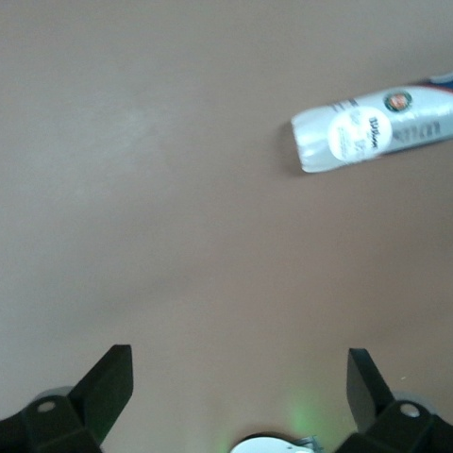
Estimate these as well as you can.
Compute the displacement from the fingertips to the can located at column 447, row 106 in the end-effector frame.
A. right 8.2 inches / down 6.9 inches / forward 9.6 inches B. left 8.2 inches / up 6.9 inches / forward 9.6 inches C. right 8.2 inches / up 6.9 inches / forward 9.6 inches D. left 8.2 inches / down 6.9 inches / forward 9.6 inches
C.
